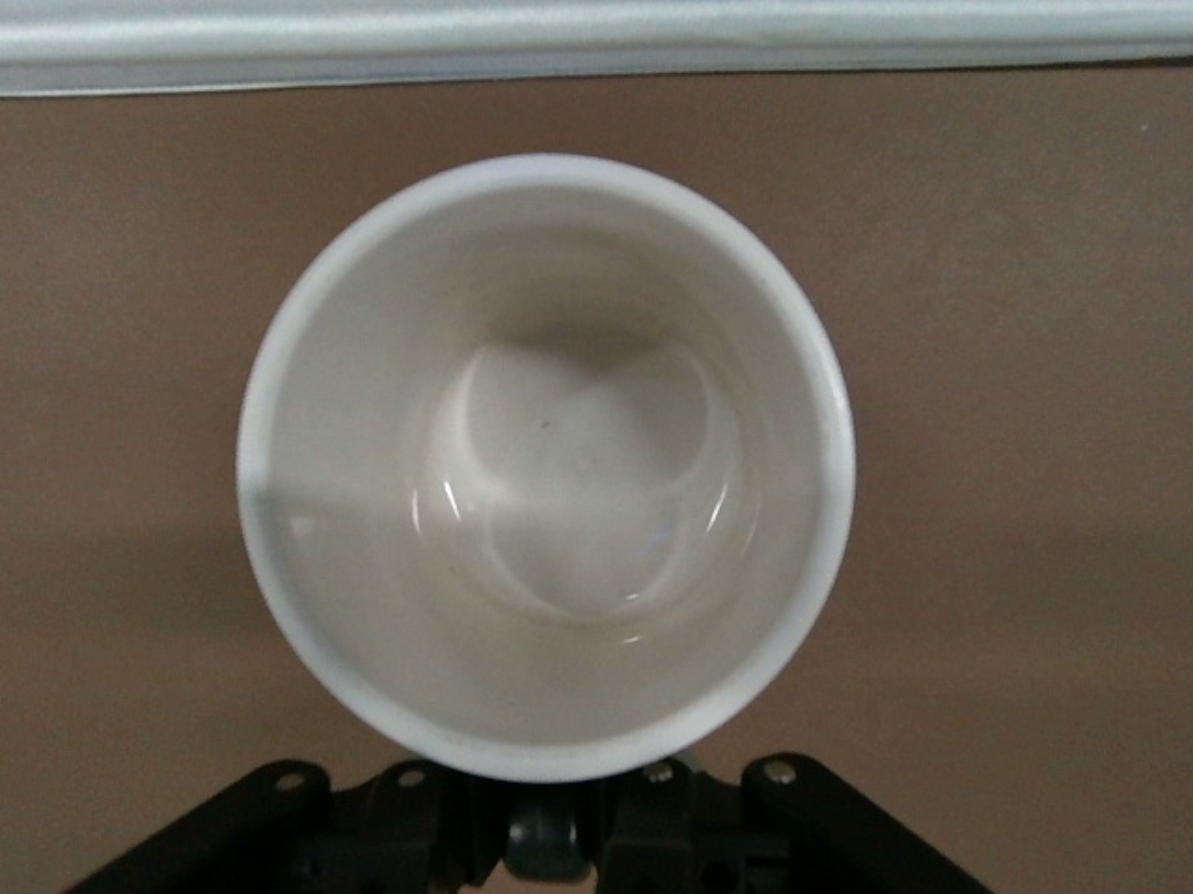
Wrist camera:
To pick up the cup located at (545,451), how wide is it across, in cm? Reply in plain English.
Edge to edge, the cup located at (545,451) spans 10.4 cm.
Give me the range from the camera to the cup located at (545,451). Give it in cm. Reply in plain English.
The depth at the cup located at (545,451) is 18.8 cm.
